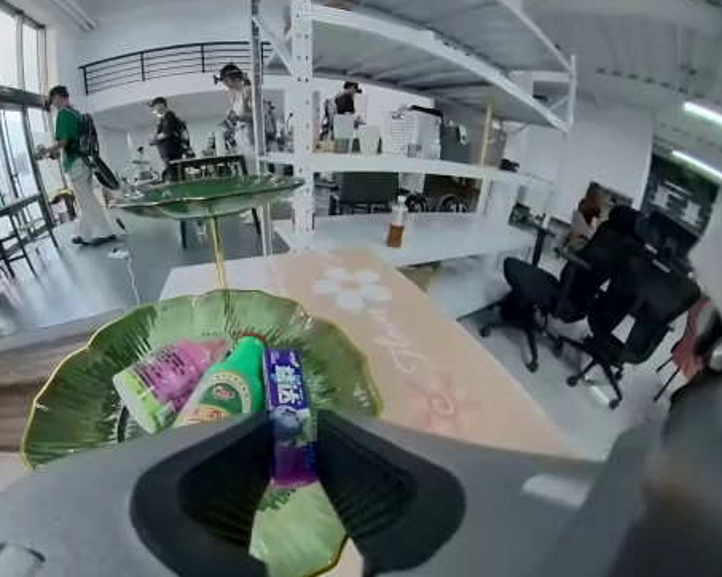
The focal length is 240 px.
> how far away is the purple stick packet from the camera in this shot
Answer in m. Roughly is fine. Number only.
0.1
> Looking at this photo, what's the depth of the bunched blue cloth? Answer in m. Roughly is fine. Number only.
not visible
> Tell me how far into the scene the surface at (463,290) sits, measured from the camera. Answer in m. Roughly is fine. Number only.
1.8
